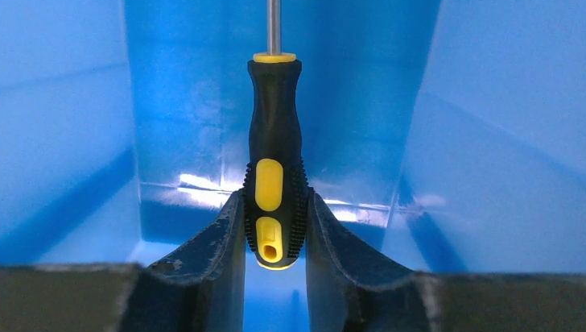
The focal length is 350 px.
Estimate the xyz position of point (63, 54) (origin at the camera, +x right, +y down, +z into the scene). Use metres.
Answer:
(-0.073, -0.036, 0.108)

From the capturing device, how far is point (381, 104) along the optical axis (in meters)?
0.153

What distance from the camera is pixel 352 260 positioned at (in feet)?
0.265

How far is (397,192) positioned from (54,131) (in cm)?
14.0

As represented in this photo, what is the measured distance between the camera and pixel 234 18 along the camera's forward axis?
0.459 ft

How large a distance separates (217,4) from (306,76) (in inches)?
1.81

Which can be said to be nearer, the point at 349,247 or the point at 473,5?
the point at 349,247

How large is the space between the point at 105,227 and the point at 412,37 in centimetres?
14.9

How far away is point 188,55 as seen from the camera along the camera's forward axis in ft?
0.477

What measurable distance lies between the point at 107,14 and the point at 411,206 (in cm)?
14.7

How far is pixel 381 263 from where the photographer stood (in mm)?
80

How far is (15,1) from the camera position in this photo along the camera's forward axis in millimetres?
89

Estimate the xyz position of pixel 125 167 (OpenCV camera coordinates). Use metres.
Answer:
(-0.075, 0.000, 0.155)

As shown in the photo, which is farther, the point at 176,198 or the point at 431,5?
the point at 176,198

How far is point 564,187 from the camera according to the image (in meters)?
0.082

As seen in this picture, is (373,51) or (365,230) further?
(365,230)

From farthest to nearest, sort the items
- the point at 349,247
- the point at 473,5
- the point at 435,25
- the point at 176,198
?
the point at 176,198 > the point at 435,25 > the point at 473,5 > the point at 349,247

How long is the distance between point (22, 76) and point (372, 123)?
0.127 metres

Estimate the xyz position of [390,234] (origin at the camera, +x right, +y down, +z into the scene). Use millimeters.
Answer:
(47, 33, 172)

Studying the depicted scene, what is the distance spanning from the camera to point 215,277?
0.214ft

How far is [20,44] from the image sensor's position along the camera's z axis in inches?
3.60

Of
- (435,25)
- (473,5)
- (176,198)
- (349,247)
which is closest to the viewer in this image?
(349,247)

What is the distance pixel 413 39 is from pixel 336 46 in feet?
0.102
